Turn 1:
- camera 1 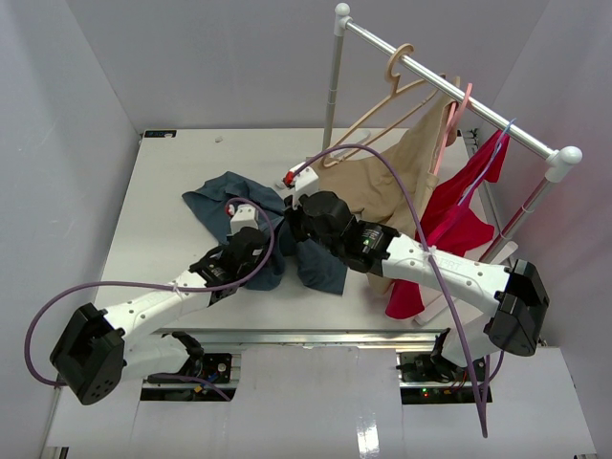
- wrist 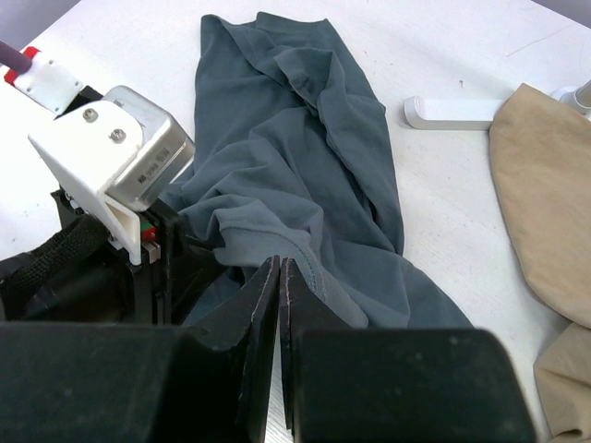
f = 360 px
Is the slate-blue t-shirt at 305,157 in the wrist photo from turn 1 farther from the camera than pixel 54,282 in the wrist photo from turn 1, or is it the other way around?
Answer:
The slate-blue t-shirt at 305,157 in the wrist photo from turn 1
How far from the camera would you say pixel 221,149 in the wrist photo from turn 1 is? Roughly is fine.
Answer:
40 centimetres
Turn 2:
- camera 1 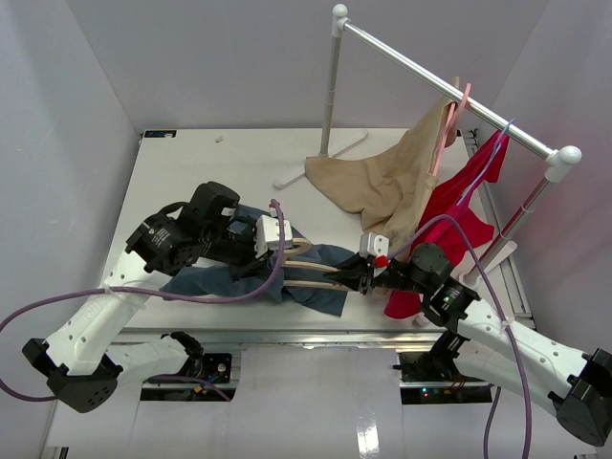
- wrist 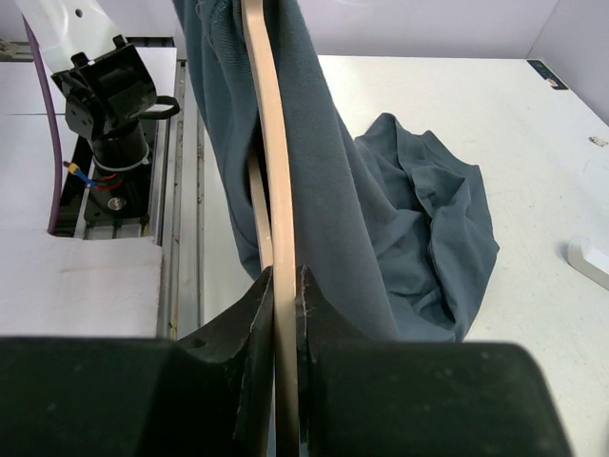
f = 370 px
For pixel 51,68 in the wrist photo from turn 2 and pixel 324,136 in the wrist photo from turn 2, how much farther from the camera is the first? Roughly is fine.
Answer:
19 centimetres
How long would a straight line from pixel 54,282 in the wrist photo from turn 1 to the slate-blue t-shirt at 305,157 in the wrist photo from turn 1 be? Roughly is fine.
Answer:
26 centimetres
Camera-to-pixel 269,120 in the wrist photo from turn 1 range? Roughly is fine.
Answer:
38 centimetres
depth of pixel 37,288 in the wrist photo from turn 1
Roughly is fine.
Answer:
16 centimetres
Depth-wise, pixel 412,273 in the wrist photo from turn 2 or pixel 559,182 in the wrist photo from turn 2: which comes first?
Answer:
Pixel 412,273 in the wrist photo from turn 2
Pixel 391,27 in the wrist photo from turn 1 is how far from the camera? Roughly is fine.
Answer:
48 centimetres
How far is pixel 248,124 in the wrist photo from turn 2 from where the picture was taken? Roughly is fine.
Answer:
16 centimetres
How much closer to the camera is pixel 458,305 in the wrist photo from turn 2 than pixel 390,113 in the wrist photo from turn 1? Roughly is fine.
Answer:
8 centimetres
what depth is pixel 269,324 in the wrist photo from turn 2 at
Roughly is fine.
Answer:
11 centimetres
